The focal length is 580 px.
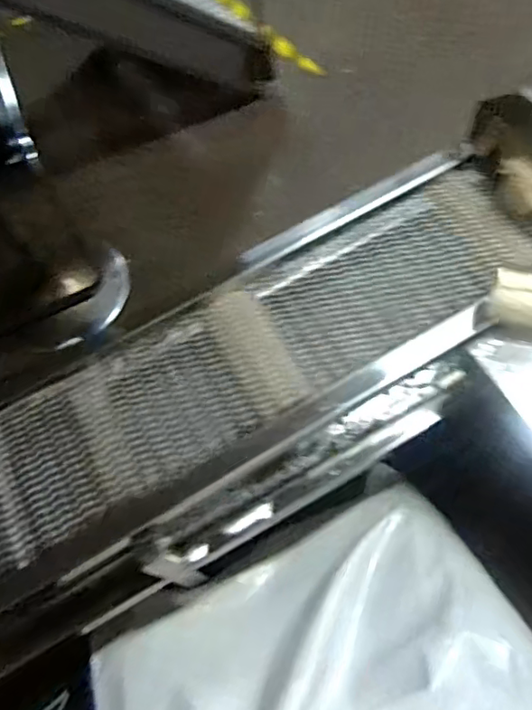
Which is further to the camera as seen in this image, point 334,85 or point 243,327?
point 334,85

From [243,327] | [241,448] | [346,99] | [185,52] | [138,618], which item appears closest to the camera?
[241,448]

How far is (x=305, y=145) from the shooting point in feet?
6.320

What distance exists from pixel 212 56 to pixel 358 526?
159.4cm

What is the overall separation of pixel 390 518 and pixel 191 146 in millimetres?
1526

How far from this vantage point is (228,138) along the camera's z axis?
1.864m

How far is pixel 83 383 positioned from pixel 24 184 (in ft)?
2.816

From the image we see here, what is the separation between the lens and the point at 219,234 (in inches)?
76.04

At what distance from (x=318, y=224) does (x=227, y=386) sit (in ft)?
0.751

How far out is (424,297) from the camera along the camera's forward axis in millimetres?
605

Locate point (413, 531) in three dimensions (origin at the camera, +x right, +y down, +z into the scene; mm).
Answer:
(160, 189, 662)

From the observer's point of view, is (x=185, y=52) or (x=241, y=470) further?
(x=185, y=52)

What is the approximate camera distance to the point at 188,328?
628mm

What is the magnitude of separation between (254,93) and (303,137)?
22.2cm

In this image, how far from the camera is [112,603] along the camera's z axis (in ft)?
1.995

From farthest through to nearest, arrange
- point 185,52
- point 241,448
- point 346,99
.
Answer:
point 346,99 > point 185,52 > point 241,448

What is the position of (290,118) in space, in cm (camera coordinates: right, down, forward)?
(8.2, -79.5, 187.8)

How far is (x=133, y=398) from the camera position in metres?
0.595

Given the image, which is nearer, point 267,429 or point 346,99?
point 267,429

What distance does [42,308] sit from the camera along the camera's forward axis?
1.475m

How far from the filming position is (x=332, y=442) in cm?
69.1

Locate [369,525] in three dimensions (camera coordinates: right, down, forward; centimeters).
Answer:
(11.7, 19.0, 68.6)

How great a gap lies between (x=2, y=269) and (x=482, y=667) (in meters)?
1.250
